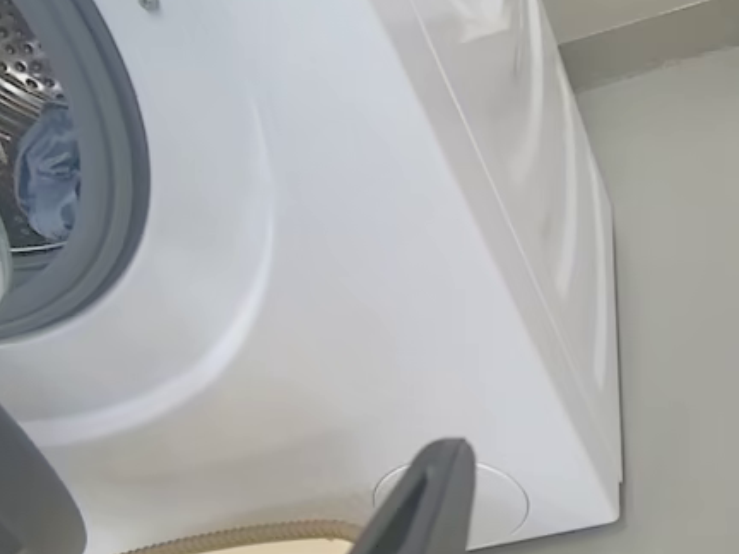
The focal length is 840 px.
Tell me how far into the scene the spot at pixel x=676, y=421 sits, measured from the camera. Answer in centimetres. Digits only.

60.9

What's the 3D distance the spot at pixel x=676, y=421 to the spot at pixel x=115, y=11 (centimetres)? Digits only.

44.9

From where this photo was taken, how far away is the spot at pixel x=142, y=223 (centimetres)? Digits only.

49.0

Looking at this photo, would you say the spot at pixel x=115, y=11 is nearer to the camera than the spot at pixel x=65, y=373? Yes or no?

Yes

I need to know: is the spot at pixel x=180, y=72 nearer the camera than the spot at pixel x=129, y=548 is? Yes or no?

Yes

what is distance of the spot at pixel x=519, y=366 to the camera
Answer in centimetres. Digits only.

47.6

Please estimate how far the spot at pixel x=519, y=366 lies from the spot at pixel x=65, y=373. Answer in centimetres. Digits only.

27.8

